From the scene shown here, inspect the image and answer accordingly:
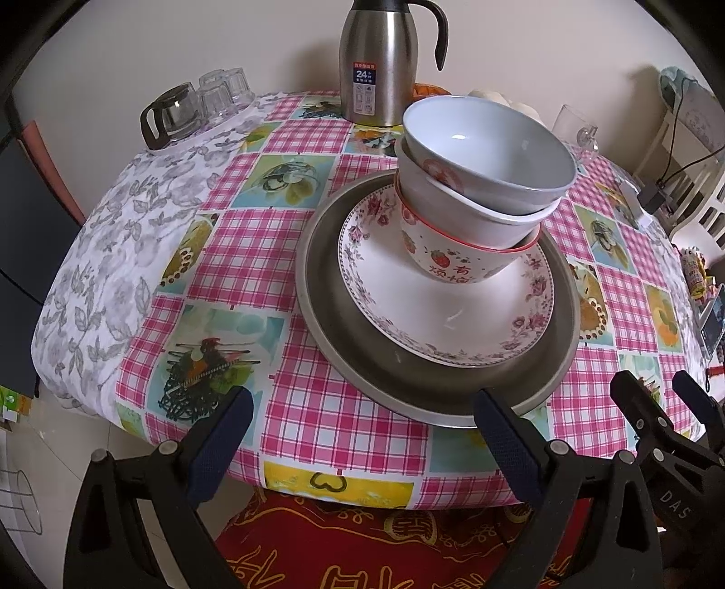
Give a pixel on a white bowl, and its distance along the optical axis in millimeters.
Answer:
(471, 218), 134 millimeters

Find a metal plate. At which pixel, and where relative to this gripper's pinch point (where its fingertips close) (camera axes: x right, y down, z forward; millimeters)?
[363,376], offset (1, 2, 26)

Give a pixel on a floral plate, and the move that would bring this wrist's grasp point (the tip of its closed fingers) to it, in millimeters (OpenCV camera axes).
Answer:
[435, 317], offset (55, -30, 71)

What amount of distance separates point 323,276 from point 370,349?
2.32 inches

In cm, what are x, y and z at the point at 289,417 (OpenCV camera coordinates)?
(-5.3, 7.9, 19.3)

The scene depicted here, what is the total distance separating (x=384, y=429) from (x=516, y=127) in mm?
249

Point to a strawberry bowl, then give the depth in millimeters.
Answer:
(453, 261), 175 millimeters

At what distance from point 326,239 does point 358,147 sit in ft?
0.788

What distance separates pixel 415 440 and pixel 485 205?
0.538 ft

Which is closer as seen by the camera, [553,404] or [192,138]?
[553,404]

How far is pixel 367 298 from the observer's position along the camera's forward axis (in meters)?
0.195

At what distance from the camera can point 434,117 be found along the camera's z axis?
0.154 metres

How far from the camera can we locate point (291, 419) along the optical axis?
7.58 inches

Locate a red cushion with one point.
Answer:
(363, 539)

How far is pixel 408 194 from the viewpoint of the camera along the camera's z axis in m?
0.161

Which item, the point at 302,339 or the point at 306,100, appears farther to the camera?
the point at 306,100

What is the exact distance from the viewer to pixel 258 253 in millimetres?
271

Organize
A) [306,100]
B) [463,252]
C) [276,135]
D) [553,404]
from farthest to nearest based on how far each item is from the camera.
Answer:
[306,100], [276,135], [553,404], [463,252]

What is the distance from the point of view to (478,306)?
20.7 centimetres

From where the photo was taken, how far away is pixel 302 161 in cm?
34.0

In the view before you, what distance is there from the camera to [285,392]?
20.4 centimetres

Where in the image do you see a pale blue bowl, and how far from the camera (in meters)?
(494, 154), 0.169 meters

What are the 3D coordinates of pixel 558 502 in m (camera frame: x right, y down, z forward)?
(0.049, 0.047, 0.043)
